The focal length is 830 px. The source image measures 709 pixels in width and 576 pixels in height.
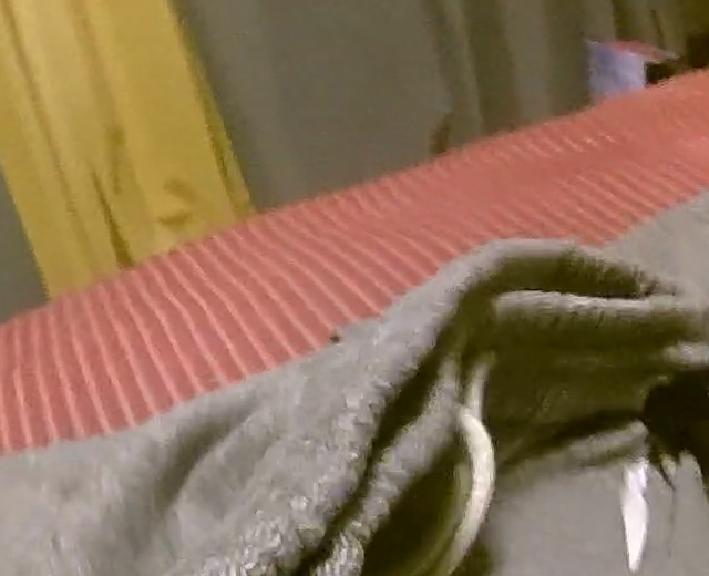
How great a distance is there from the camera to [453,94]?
1.407m

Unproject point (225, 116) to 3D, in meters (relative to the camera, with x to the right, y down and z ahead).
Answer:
(-0.188, -0.262, 1.225)

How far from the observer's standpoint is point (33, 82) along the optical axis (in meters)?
1.036

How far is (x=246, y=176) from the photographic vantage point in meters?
1.262

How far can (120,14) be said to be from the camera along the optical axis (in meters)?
1.067

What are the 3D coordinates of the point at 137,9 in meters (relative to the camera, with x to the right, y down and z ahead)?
(-0.283, -0.396, 1.077)

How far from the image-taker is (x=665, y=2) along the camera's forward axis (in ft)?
5.115

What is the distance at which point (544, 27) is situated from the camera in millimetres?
1455

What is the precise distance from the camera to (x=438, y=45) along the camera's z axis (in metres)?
1.357

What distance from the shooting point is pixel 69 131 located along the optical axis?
1083mm

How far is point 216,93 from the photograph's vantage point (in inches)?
47.55
